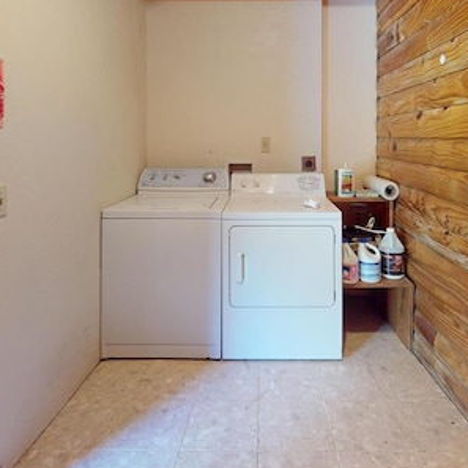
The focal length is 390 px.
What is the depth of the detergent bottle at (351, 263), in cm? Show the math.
Endpoints: (348, 243), (349, 284)
True size ≈ 24.1 cm
Size in the image = sqrt((349 - 348)^2 + (284 - 243)^2) = 41 px
Distance = focal length * true size / size in the image = 390 * 24.1 / 41 = 229.2 cm
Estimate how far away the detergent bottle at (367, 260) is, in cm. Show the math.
Endpoints: (367, 242), (371, 283)
True size ≈ 24.2 cm
Size in the image = sqrt((371 - 367)^2 + (283 - 242)^2) = 41 px
Distance = focal length * true size / size in the image = 390 * 24.2 / 41 = 230.2 cm
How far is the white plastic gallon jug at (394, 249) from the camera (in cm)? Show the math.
Endpoints: (389, 226), (396, 279)
True size ≈ 31.8 cm
Size in the image = sqrt((396 - 389)^2 + (279 - 226)^2) = 53 px
Distance = focal length * true size / size in the image = 390 * 31.8 / 53 = 234.0 cm
